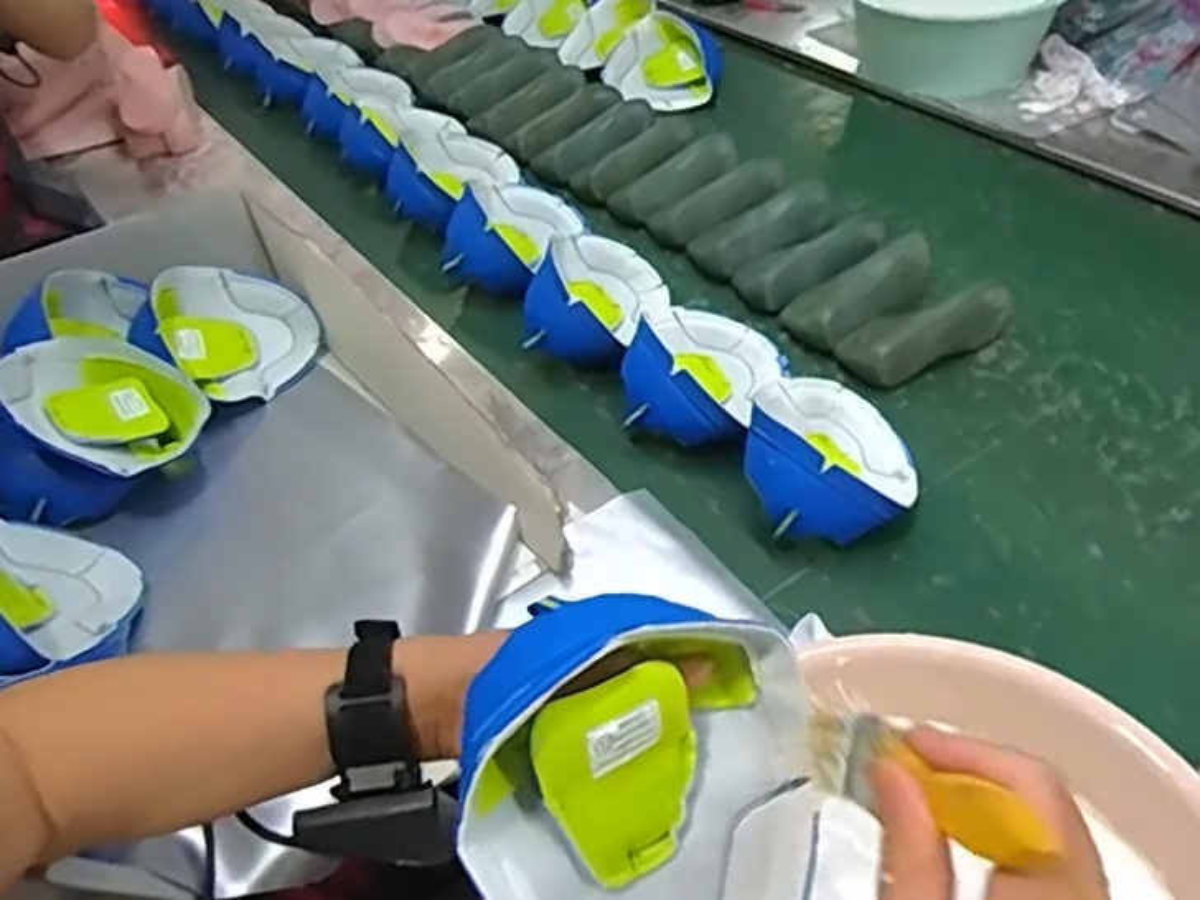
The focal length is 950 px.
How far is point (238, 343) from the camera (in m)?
0.90
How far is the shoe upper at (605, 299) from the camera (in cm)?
100.5
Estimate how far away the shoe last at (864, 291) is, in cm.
101.9
